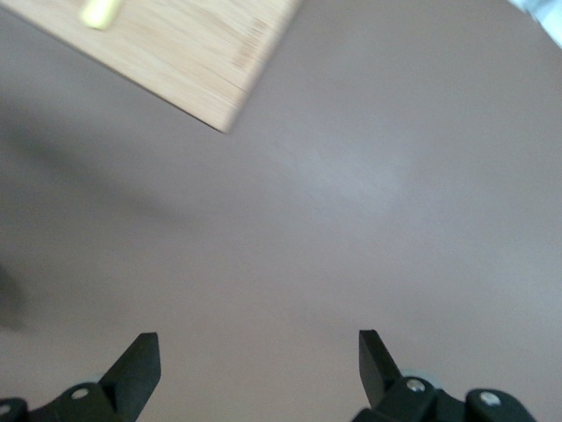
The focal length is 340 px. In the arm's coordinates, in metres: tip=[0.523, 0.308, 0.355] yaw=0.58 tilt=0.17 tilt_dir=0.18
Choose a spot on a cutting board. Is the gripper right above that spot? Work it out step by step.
Cutting board: pixel (198, 53)
Spot straight below the gripper: (236, 210)
Error right in the image ~ -0.044 m
Error up in the image ~ 0.216 m
Image right, in the arm's axes = (cos(yaw), sin(yaw)) = (cos(0.58), sin(0.58)) = (0.836, 0.548)
Image up, in the arm's axes = (-sin(yaw), cos(yaw)) = (-0.548, 0.836)
Move = error right * image right + error up * image up = -0.044 * (0.836, 0.548) + 0.216 * (-0.548, 0.836) = (-0.155, 0.156) m
Target = tip + move = (0.523, 0.308) + (-0.155, 0.156) = (0.368, 0.464) m
Distance to move = sqrt((-0.155)**2 + 0.156**2) = 0.220 m
Lined up (within 0.02 m)? 0.220 >= 0.02, so no
